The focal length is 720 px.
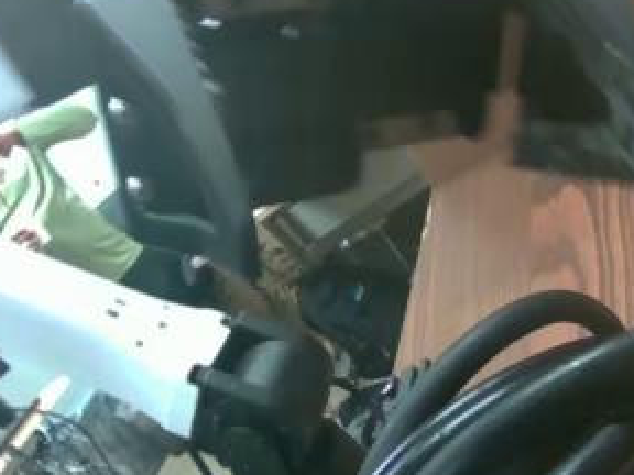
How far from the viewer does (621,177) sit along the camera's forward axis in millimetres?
175

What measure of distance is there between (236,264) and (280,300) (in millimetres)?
2430

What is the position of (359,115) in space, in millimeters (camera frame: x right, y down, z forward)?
(13, -36, 216)

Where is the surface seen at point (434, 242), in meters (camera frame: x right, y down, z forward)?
(0.129, 0.007, 0.779)

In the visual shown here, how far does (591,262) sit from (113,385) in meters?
0.355

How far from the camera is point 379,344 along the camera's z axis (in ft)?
7.182

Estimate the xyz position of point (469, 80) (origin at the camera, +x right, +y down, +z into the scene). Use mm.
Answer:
(47, -48, 221)

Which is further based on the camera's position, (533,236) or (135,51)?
(533,236)

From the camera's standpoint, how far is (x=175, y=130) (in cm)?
14.3

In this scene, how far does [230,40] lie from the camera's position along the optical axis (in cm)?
20.5

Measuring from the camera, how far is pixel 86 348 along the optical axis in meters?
0.394

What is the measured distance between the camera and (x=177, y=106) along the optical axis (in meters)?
0.143

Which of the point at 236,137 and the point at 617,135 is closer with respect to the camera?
the point at 617,135

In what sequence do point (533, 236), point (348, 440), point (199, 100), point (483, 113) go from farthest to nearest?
point (533, 236) → point (348, 440) → point (483, 113) → point (199, 100)

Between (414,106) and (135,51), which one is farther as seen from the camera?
(414,106)

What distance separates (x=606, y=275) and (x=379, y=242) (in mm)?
1913

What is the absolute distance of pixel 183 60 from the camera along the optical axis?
0.495 feet

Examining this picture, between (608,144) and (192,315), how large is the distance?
11.26 inches

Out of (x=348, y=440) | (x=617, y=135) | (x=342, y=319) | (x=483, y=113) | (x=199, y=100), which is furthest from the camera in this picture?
(x=342, y=319)

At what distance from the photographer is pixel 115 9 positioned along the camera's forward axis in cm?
15.9

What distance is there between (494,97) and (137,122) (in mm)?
110

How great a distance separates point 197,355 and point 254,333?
39 mm

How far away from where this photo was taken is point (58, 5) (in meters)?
0.280
